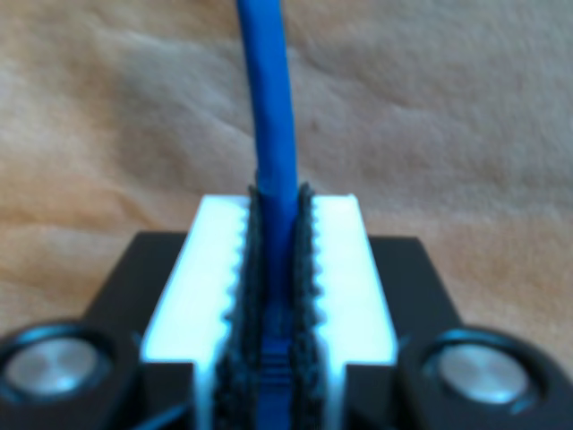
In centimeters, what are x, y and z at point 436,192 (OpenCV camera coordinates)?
(2.7, -0.4, 10.1)

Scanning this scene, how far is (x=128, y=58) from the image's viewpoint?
10.1 cm

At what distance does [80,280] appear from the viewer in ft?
0.370

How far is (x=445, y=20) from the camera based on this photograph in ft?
0.307

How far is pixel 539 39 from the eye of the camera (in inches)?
3.67

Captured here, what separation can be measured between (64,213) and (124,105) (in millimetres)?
26

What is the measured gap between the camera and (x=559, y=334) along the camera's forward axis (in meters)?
0.106

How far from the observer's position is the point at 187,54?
0.100 meters

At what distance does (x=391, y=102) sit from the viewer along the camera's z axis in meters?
0.098

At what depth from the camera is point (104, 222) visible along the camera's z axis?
4.31 inches

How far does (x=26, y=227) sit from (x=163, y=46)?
0.047 metres

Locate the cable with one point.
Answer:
[268, 117]

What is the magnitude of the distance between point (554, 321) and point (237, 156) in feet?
0.224

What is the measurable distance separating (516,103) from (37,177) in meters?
0.091

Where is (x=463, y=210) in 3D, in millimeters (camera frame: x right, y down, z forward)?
(32, -1, 102)
